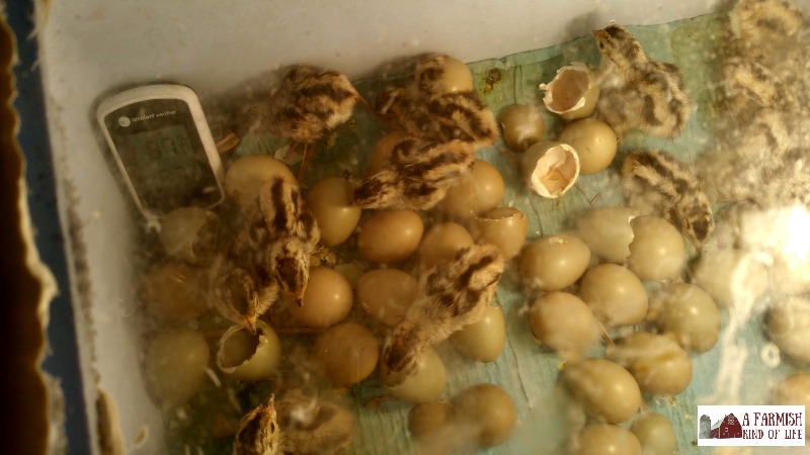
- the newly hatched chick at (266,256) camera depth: 40 centimeters
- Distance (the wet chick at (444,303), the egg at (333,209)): 8 centimeters
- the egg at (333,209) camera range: 42 centimeters
